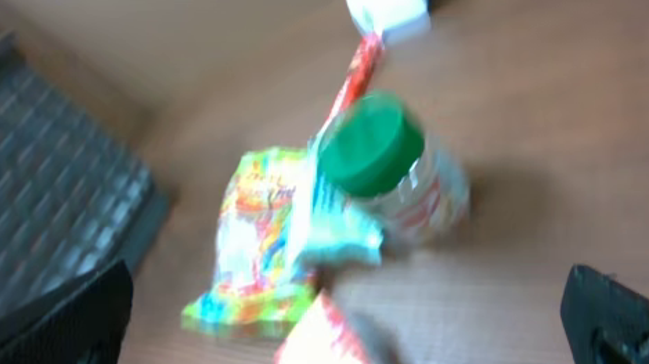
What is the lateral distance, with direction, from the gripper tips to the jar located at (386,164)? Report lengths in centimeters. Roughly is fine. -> 2 cm to the right
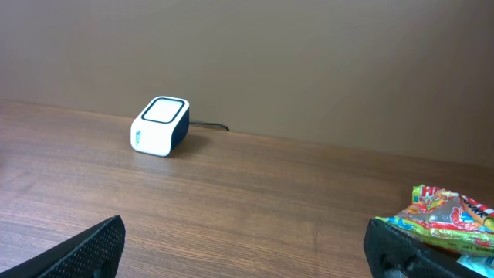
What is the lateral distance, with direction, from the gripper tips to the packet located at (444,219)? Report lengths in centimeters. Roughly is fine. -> 26 cm to the right
